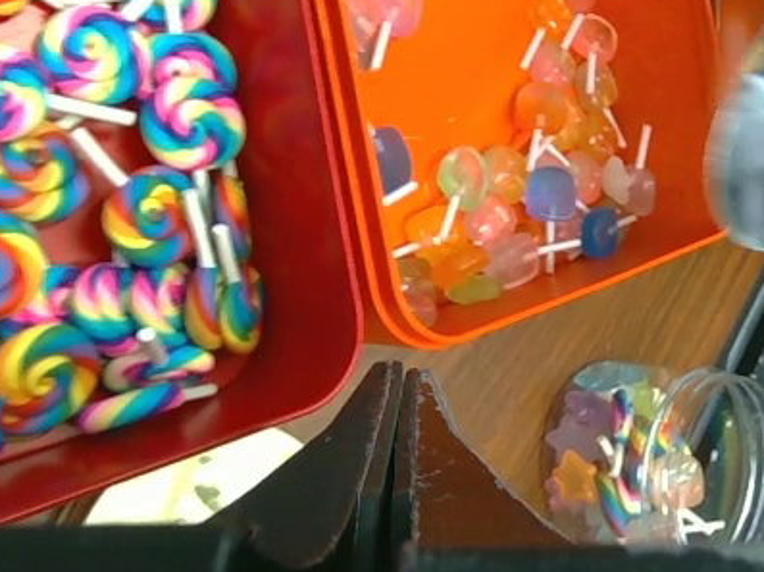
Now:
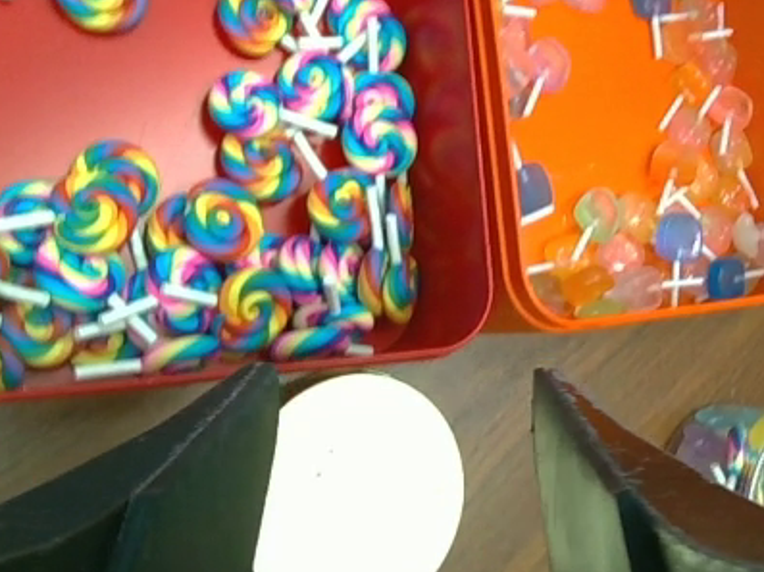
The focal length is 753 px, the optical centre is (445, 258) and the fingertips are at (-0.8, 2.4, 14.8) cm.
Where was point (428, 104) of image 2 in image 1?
[253, 70]
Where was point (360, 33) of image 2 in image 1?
out of view
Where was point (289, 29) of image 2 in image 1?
out of view
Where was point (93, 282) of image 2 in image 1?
out of view
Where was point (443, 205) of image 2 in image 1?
[286, 198]
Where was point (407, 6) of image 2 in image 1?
out of view
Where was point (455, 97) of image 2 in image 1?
[287, 56]
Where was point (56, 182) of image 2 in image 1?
out of view
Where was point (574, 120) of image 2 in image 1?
[429, 67]
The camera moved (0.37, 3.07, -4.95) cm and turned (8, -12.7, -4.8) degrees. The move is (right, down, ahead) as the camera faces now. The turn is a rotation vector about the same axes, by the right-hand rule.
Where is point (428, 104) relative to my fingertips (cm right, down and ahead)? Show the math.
Same point in image 1: (253, 70)
Lens distortion: small
With the camera's turn undone = (253, 70) rotated by (-8, 12.7, 4.8) degrees = (438, 175)
Parallax in y = 175 - 104 = 71 px
Pixels from centre = 175 - 258 = -83 px
Depth = (focal length × move down - pixels from centre × move ahead) / parallax = (753 × 3.07 - (-83) × (-4.95)) / 71 = (2311.71 - 410.85) / 71 = 1900.86 / 71 = 26.8 cm
Right of the camera = (x - centre x) × depth / focal length = (428 - 445) × 26.8 / 753 = -0.6 cm
Down from the camera = (y - centre y) × depth / focal length = (104 - 258) × 26.8 / 753 = -5.5 cm
Offset = (right, down, depth) - fingertips = (-0.6, -5.5, 26.8) - (-0.8, 2.4, 14.8) = (0.2, -7.9, 12.0) cm
Between the fingers? no
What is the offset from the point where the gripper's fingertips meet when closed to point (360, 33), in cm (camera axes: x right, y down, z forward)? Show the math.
Same point in image 1: out of view, so can't triangulate
Depth by eye ≈ 26.4 cm
Right of the camera = (x - centre x) × depth / focal length = (360 - 445) × 26.4 / 753 = -3.0 cm
Down from the camera = (y - centre y) × depth / focal length = (33 - 258) × 26.4 / 753 = -7.9 cm
Offset = (right, down, depth) - fingertips = (-3.0, -7.9, 26.4) - (-0.8, 2.4, 14.8) = (-2.2, -10.3, 11.6) cm
Between the fingers? no
